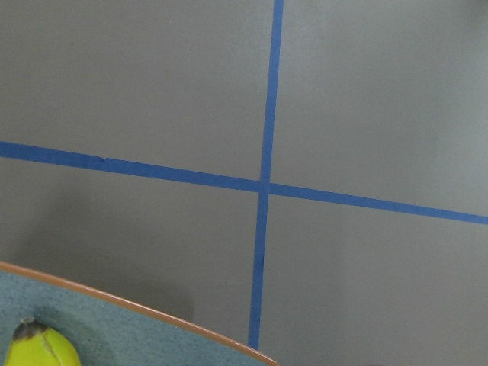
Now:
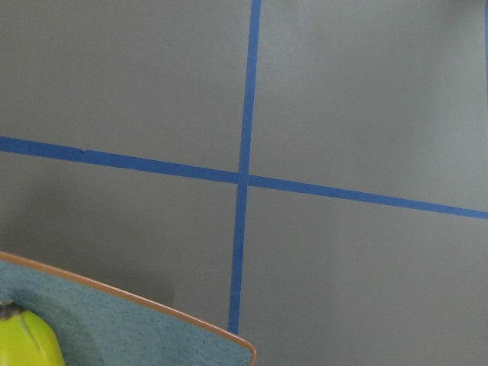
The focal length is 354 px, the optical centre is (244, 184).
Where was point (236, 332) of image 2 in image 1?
[257, 345]
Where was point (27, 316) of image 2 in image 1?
[49, 334]
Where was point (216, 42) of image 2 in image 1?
[238, 46]
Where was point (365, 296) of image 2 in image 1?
[386, 308]
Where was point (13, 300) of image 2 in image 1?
[34, 318]
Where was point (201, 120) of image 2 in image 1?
[222, 126]
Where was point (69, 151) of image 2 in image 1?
[89, 159]
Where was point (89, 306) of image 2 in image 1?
[112, 323]
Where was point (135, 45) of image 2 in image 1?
[156, 49]
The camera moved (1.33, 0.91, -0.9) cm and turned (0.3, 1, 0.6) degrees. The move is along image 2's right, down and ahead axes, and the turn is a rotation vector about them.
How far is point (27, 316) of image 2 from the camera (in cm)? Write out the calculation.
Same point in image 1: (49, 334)
Lens distortion: small
Corrected for the turn = (49, 334) rotated by (-0.3, -1, -0.6) degrees = (42, 340)
Shift in y = 340 - 316 = 24 px
Pixels from centre = 340 - 184 = 156 px
Depth = (focal length × move down - pixels from centre × move ahead) / shift = (354 × 0.91 - 156 × (-0.9)) / 24 = (322.14 - (-140.4)) / 24 = 462.54 / 24 = 19.3 cm
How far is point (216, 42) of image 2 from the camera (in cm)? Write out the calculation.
Same point in image 1: (238, 46)
Lens distortion: small
Corrected for the turn = (238, 46) rotated by (-0.3, -1, -0.6) degrees = (230, 48)
Shift in x = 230 - 216 = 14 px
Pixels from centre = 230 - 244 = -14 px
Depth = (focal length × move right - pixels from centre × move ahead) / shift = (354 × 1.33 - (-14) × (-0.9)) / 14 = (470.82 - 12.6) / 14 = 458.22 / 14 = 32.7 cm
